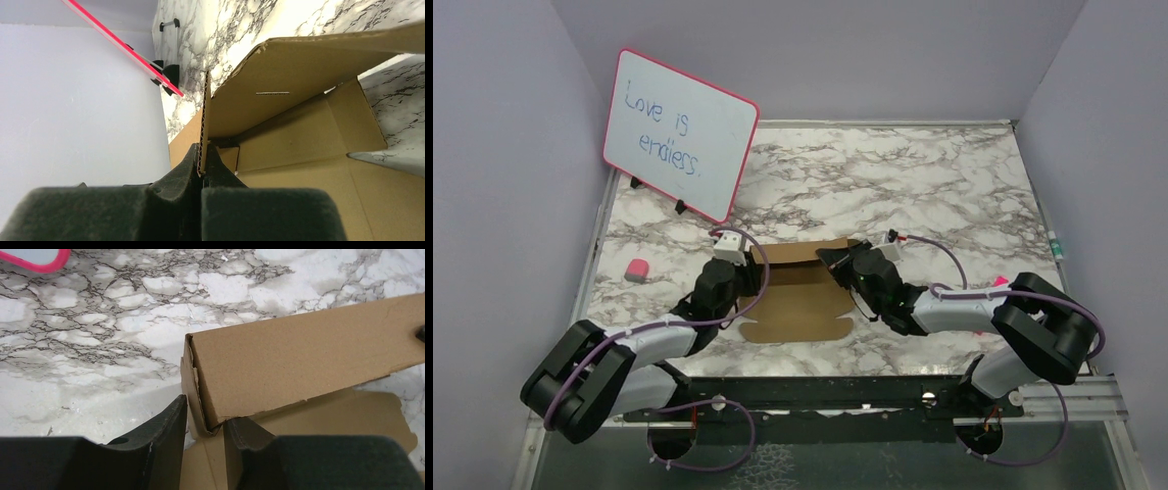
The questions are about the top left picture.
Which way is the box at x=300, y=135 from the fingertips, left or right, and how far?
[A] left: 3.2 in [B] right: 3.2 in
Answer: B
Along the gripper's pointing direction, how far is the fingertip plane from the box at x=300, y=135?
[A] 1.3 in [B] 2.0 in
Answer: A
